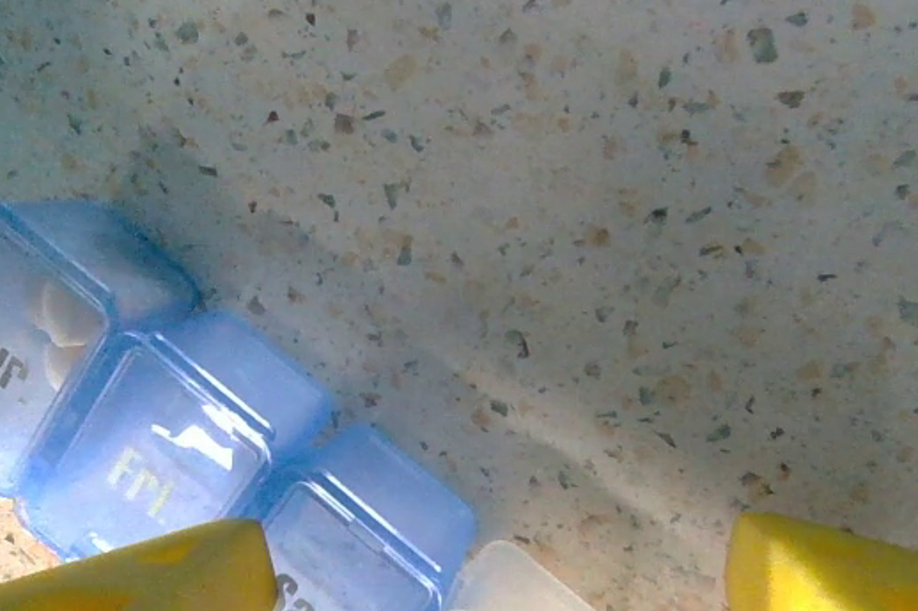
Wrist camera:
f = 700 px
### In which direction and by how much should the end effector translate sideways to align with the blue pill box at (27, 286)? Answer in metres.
left by 0.07m

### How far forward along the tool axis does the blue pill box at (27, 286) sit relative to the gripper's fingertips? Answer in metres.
0.02m

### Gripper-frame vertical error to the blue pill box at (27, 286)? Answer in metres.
up by 0.03m

